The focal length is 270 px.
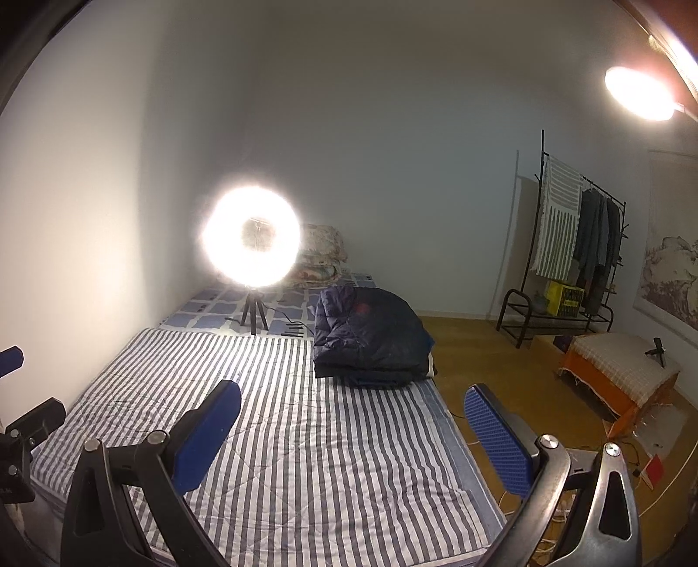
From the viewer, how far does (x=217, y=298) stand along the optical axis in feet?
3.942

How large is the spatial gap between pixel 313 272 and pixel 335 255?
150 millimetres

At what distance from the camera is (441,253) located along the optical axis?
6.847ft

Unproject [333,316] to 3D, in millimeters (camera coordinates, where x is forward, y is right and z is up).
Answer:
(740, -46, -48)

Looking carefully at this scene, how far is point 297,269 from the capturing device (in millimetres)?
1427

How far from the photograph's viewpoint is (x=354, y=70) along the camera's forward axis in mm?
1456

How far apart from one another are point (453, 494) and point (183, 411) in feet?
1.939

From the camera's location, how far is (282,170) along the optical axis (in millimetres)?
1669

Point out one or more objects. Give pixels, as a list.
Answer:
- clothes rack (536,218)

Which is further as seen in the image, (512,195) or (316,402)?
(512,195)

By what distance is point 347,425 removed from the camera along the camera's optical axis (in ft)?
1.820

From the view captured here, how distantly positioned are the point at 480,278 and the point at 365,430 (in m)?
2.099

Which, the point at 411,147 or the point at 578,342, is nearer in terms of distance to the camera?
the point at 578,342

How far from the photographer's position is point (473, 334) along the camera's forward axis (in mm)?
2006

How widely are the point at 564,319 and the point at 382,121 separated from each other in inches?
95.53

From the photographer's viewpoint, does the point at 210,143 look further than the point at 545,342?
No

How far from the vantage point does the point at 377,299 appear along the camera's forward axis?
0.802m

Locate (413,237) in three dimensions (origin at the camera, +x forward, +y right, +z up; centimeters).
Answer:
(200.4, 48.2, 47.5)
